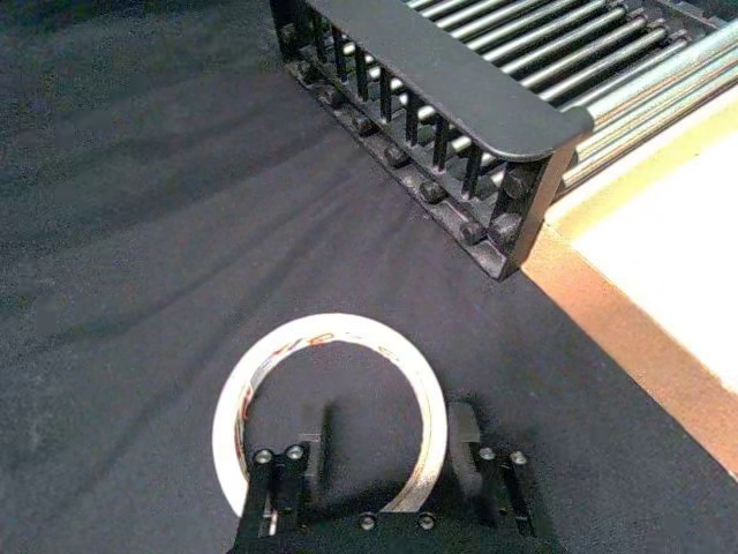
Range to the white tape seen at (334, 327)? Measure in centimetres. Digits only. -> 20.1
Range to pixel (505, 195)? Measure in centimetres. Digits only. -> 18.5
Range to pixel (147, 28)? Measure in centimetres. Digits only. -> 35.2
Range to pixel (347, 197)? Measure in centimetres. Digits only. -> 25.0
Range to pixel (558, 256)? Measure in centimetres. Digits only. -> 19.2
